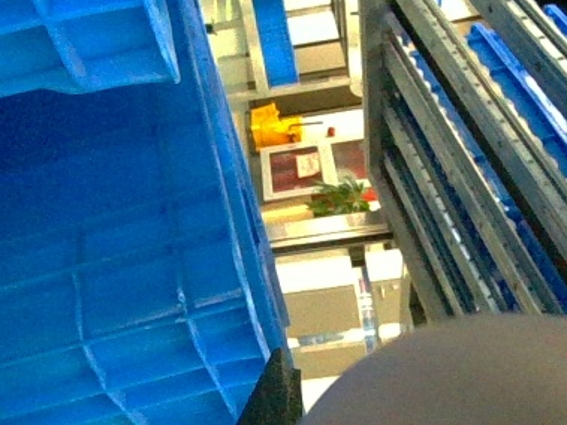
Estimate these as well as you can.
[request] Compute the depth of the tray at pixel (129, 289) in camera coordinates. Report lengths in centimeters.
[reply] Roughly 27.2 centimeters.
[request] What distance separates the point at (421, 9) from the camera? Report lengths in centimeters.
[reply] Roughly 96.2 centimeters.
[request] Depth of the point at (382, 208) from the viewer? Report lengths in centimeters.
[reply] Roughly 135.2 centimeters.
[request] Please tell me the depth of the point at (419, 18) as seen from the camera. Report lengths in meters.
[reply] Roughly 0.973 meters.
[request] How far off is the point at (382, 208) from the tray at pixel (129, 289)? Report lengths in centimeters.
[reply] Roughly 111.9 centimeters.
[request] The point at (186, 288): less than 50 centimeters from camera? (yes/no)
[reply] Yes.
